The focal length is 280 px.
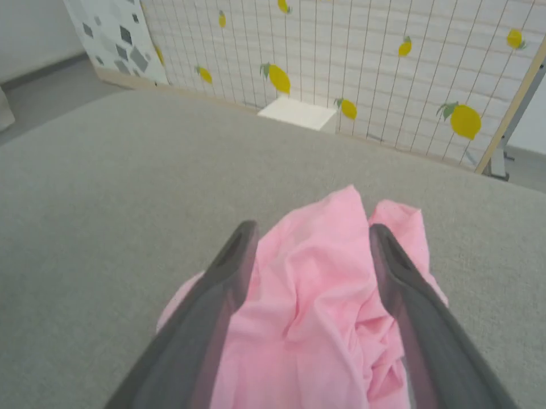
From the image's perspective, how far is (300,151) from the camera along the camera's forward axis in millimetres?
373

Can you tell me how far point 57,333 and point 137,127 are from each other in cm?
31.0

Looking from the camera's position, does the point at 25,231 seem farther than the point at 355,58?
No

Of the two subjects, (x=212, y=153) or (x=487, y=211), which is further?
(x=212, y=153)

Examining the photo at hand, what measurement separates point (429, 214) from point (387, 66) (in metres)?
0.62

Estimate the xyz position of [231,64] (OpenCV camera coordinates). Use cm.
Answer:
(-14.7, -50.5, 102.1)

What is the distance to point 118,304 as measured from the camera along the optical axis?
0.24 metres

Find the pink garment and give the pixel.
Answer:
(309,296)

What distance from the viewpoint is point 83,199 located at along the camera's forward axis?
33.4cm

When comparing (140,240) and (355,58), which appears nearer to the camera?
(140,240)

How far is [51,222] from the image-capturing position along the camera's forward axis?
31.3cm

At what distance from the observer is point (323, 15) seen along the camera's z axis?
740 mm

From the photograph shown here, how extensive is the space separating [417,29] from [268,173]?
60.5 centimetres

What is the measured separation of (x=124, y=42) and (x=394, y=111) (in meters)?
1.18

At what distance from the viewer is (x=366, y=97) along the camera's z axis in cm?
81.7

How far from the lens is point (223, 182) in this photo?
1.091 ft

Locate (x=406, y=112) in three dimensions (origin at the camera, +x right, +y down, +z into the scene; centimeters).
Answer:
(38.9, -26.8, 77.6)

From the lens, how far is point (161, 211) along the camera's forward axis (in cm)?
30.8
